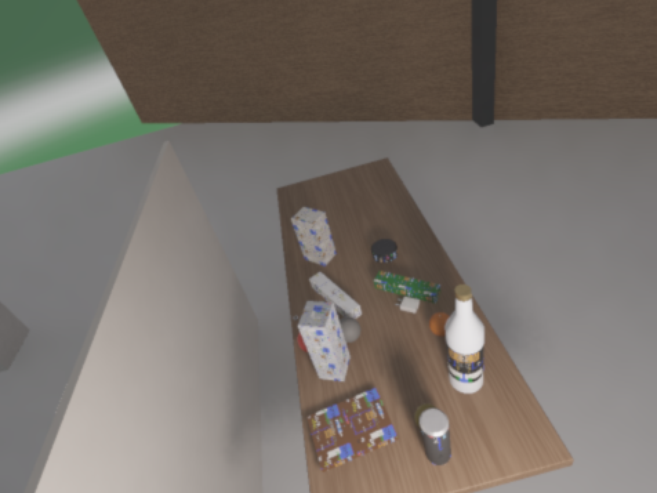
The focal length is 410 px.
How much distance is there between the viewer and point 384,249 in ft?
4.31

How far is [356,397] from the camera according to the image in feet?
3.22

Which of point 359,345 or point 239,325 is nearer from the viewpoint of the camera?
point 359,345

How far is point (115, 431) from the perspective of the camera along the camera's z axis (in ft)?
2.79

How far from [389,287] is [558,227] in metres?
1.65

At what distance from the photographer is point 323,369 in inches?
40.24

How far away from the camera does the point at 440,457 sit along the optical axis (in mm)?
825

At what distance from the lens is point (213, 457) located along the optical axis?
1.28 meters

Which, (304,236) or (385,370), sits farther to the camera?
(304,236)

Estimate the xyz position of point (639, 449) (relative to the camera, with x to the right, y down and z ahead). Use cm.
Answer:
(109.5, 71.3, 148.6)

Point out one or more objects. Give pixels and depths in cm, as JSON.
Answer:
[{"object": "box", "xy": [314, 235], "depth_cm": 128.6}, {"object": "bottle", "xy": [465, 344], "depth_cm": 83.2}]

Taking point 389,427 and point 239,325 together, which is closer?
point 389,427

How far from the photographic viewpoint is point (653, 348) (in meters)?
1.74

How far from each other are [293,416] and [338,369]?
0.99 metres

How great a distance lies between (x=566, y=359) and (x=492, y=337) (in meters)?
0.99

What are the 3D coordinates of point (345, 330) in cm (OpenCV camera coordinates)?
(4.5, 21.9, 107.8)

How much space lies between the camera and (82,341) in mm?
2520

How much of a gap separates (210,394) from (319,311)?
2.218ft
